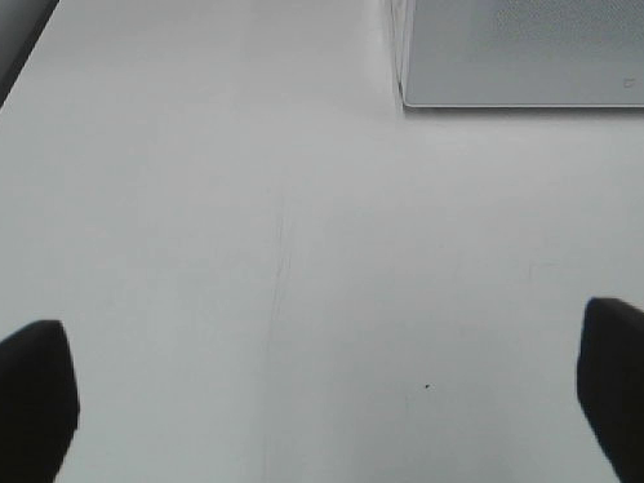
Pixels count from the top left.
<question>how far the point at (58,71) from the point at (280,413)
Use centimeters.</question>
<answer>That's roughly 40.0 centimeters.</answer>
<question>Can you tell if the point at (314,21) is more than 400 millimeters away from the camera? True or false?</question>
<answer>True</answer>
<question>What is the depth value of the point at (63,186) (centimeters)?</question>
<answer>It's roughly 50.6 centimeters from the lens.</answer>
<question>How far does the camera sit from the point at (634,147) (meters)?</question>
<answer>Around 0.516 meters.</answer>
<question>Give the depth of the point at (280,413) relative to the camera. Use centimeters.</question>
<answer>Looks like 39.1 centimeters.</answer>
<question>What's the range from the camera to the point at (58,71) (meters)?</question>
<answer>0.596 meters or so.</answer>
